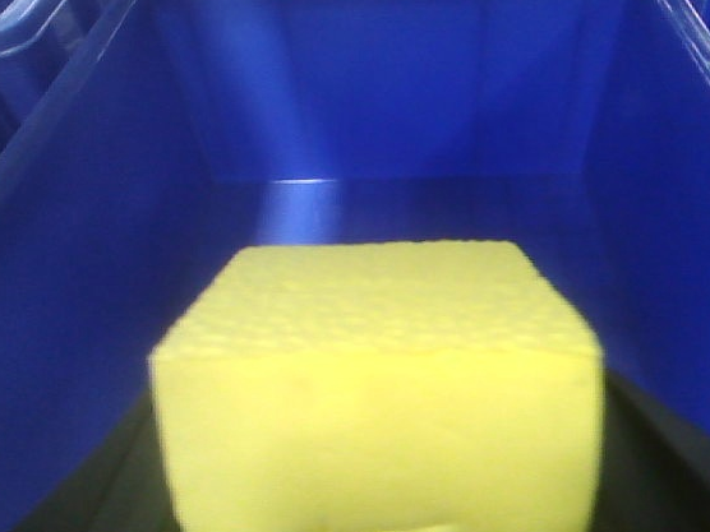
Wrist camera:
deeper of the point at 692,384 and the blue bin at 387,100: The blue bin at 387,100
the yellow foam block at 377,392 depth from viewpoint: 7.6 cm
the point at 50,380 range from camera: 30.7 cm
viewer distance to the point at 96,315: 34.9 cm
